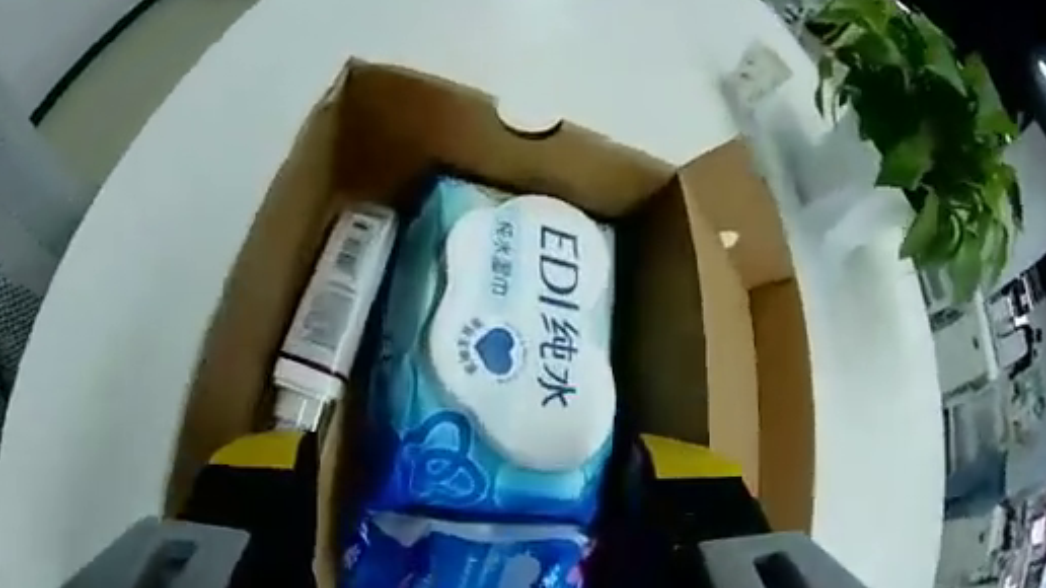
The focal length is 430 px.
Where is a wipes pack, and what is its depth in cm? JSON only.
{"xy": [493, 398], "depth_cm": 13.1}
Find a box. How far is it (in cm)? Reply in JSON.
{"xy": [708, 345], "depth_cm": 13.8}
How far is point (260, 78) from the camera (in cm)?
24.6
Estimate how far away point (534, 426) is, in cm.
13.0
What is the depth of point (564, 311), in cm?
15.6
